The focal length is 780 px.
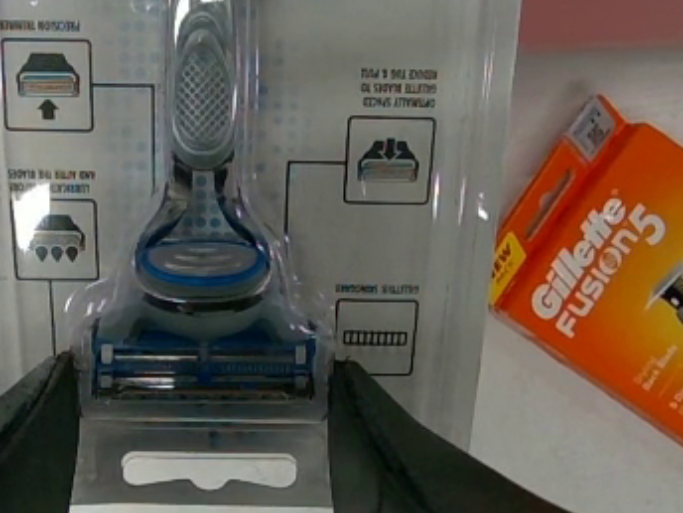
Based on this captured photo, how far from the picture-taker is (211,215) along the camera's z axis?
5.41 inches

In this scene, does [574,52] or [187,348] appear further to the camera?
[574,52]

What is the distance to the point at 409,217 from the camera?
0.15m

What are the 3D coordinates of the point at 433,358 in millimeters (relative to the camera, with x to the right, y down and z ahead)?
(17, 20, 154)

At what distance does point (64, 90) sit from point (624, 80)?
0.30 m

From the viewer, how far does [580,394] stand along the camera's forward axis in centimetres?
37.3

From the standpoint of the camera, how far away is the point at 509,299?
1.123 ft

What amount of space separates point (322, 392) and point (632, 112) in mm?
277

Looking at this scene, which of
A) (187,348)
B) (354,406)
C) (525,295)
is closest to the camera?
(354,406)

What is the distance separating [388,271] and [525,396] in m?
0.24

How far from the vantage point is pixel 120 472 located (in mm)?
142

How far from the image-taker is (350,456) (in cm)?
11.3

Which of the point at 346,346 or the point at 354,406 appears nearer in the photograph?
the point at 354,406

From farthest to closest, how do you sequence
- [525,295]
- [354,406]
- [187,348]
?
1. [525,295]
2. [187,348]
3. [354,406]

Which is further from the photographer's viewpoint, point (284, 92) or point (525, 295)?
point (525, 295)

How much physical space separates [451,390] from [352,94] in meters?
0.06

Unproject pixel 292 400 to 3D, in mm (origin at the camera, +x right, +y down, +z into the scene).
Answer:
(-9, 26, 143)

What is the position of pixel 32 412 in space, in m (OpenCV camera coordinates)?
(-0.044, 0.022, 0.107)

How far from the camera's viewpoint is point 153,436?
0.14 meters

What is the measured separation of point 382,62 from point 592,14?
0.758 ft

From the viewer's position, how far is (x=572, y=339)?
0.34 metres

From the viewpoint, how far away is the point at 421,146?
0.14 metres

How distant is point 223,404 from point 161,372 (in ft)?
0.04
